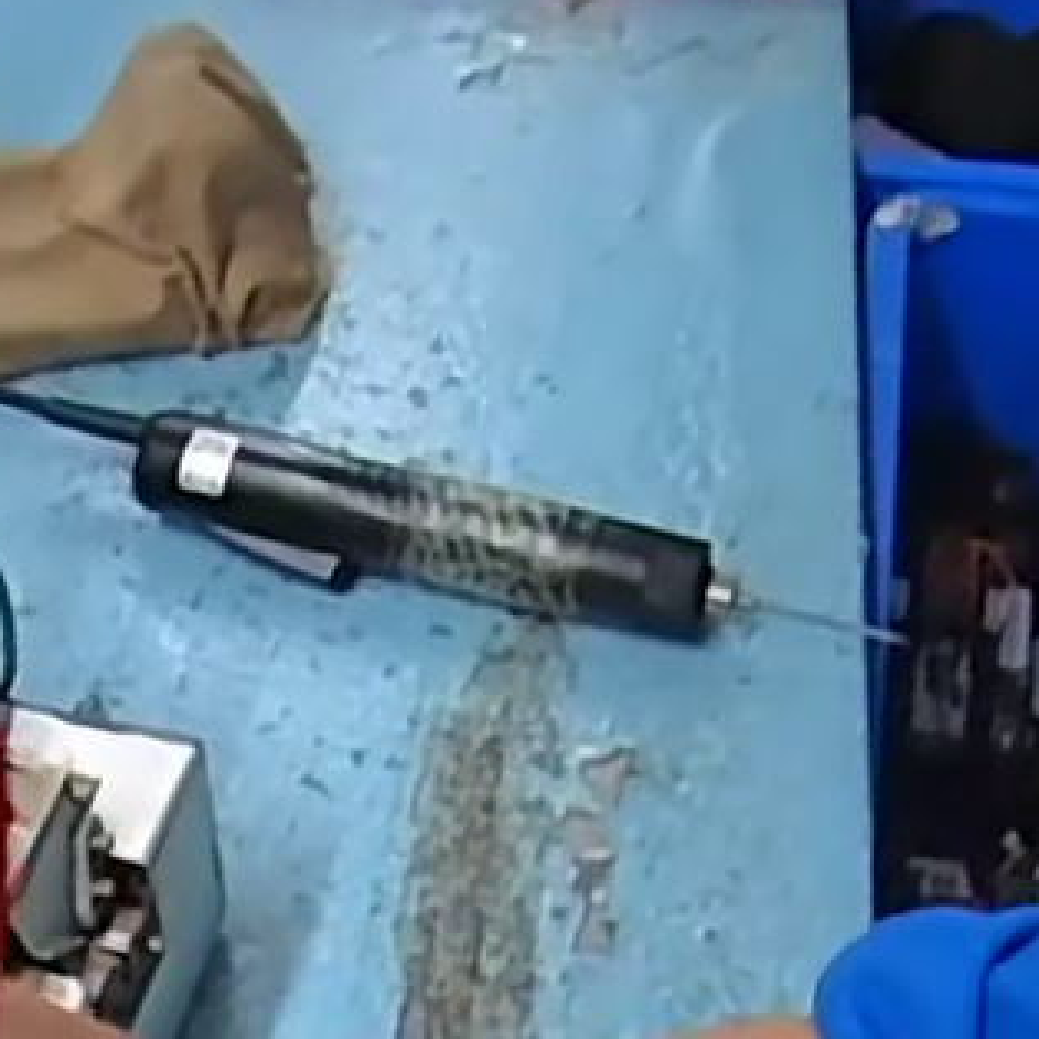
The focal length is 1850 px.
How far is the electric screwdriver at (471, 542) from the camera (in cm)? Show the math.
Edges: (132, 460), (902, 644)
Physical span across the view: about 26.3 cm
Span in the image = sqrt((902 - 132)^2 + (644 - 460)^2) = 792 px
Depth = focal length * physical span / span in the image = 1850 * 26.3 / 792 = 61.4 cm
